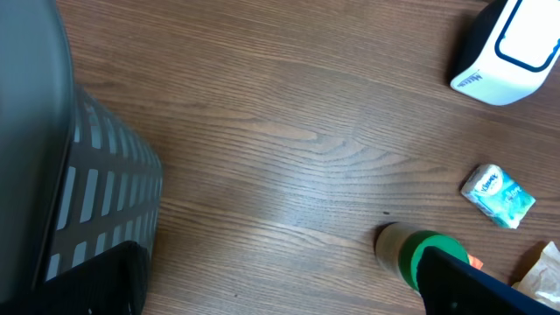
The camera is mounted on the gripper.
Prompt: How far do the arm's fingertips sit from the grey slotted basket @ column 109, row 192?
Response: 13.1 centimeters

Prompt: How far ahead, along the approach direction, is the white scanner from the gripper fingers?
Response: 28.5 centimeters

Prompt: depth of the pale green packet
Response: 36.2 centimeters

Prompt: need to line the fingers up with the white scanner, which way, left or right?
Response: Right

